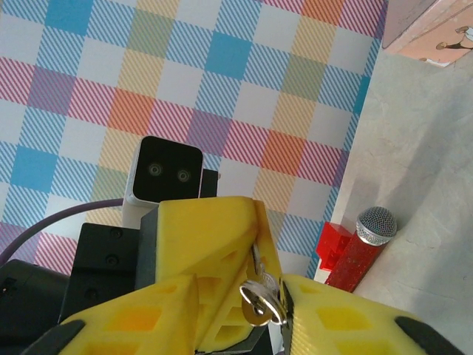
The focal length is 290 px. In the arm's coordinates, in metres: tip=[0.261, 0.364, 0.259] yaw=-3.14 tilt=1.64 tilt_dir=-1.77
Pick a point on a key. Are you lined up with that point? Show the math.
Key: pixel (259, 304)
Going straight down, the gripper lands at: (237, 288)
Gap right in the picture ≈ 0.004 m
Gap up in the picture ≈ -0.010 m
Picture right, in the arm's axes = (cos(yaw), sin(yaw)) = (cos(-3.14), sin(-3.14)) = (-1.000, -0.002)
Picture up, in the arm's axes = (-sin(yaw), cos(yaw)) = (0.002, -1.000)
Move = gap right × picture right + gap up × picture up = 0.004 × (-1.000, -0.002) + (-0.010) × (0.002, -1.000) = (-0.004, 0.010) m
Goal = tip + move = (0.261, 0.364) + (-0.004, 0.010) = (0.257, 0.374) m
Length of the move = √((-0.004)² + 0.010²) = 0.011 m
Lined up (within 0.02 m)? 0.011 < 0.02, so yes
